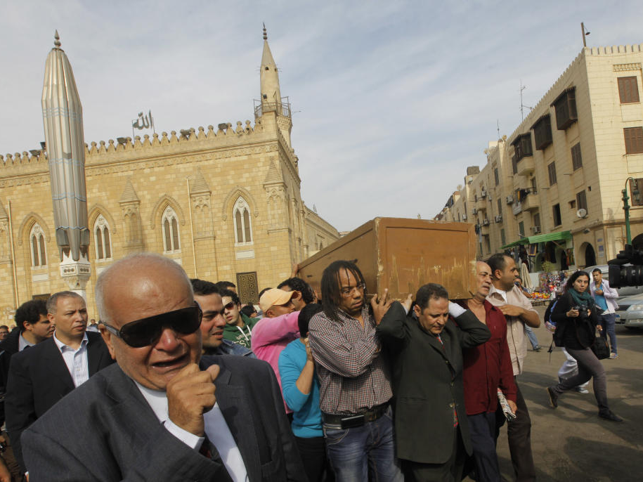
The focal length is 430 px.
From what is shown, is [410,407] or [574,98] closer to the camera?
[410,407]

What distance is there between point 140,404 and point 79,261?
13800mm

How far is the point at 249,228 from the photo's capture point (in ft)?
72.3

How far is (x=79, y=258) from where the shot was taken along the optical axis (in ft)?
43.6

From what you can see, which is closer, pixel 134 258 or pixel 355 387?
pixel 134 258

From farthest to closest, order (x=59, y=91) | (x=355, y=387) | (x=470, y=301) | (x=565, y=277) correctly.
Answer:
1. (x=565, y=277)
2. (x=59, y=91)
3. (x=470, y=301)
4. (x=355, y=387)

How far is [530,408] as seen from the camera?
590 cm

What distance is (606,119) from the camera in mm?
22348

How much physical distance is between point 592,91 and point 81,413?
27.0 meters

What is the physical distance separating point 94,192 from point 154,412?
24.6 m

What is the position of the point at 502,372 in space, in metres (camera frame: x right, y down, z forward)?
(1.54, 1.12, 3.65)

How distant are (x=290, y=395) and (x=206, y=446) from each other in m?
1.75

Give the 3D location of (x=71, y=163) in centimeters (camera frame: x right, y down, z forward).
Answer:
(-799, -248, 1372)

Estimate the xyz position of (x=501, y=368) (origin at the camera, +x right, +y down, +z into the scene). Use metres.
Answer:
(1.53, 1.09, 3.65)

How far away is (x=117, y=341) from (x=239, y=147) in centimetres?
2166

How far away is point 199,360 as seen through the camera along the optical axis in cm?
154

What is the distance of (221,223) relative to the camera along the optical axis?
72.3 ft

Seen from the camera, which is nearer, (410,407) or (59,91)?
(410,407)

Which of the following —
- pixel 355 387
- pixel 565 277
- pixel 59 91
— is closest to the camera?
pixel 355 387

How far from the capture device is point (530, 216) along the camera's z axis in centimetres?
3208

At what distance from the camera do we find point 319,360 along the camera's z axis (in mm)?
2873

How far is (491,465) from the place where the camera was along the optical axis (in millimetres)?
3278

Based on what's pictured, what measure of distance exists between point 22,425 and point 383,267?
9.50ft
